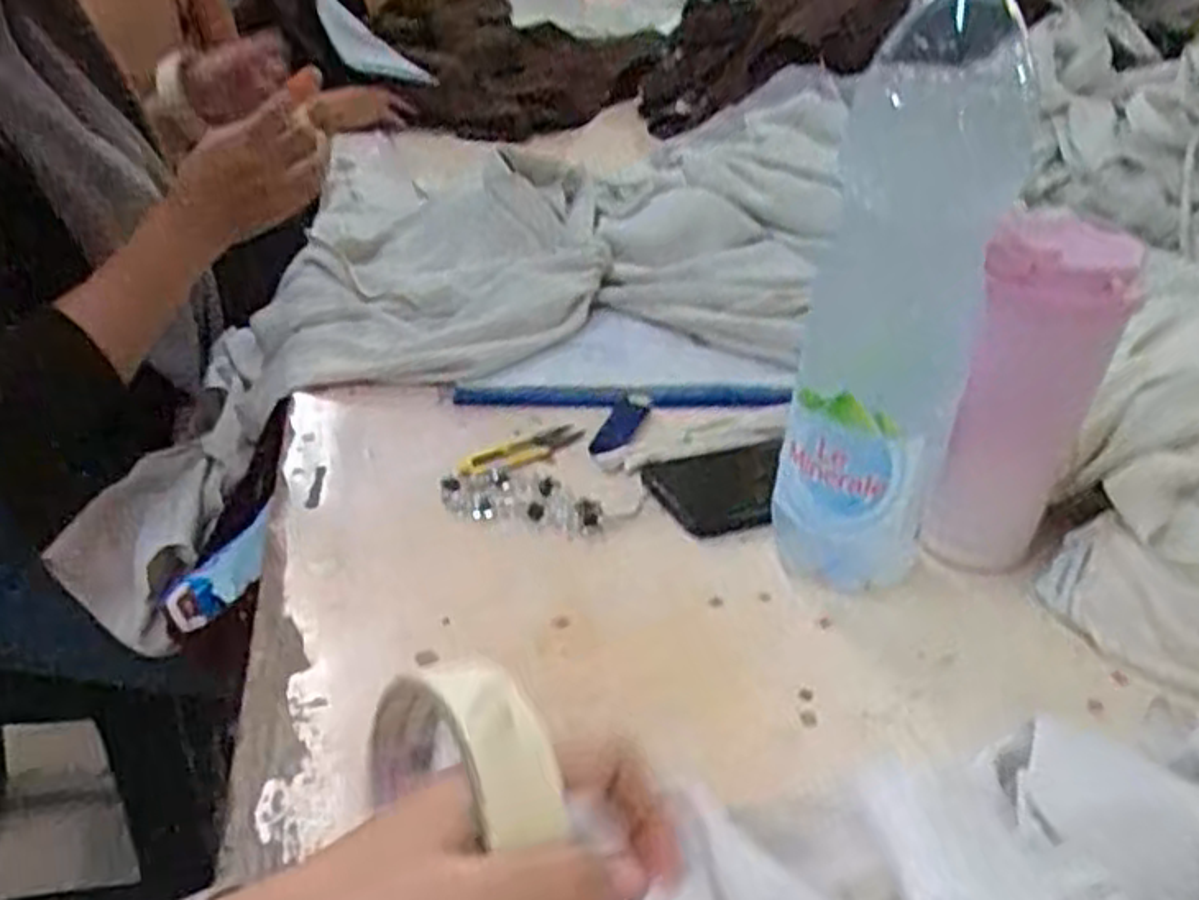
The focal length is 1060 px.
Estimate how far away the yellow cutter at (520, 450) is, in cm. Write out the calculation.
Opposite edges: (455, 472), (584, 431)
Real size across the view: about 9.0 cm
Apparent size = sqrt((584 - 455)^2 + (472 - 431)^2) = 135 px
Distance from the camera = focal length * real size / apparent size = 1060 * 9.0 / 135 = 70.7 cm
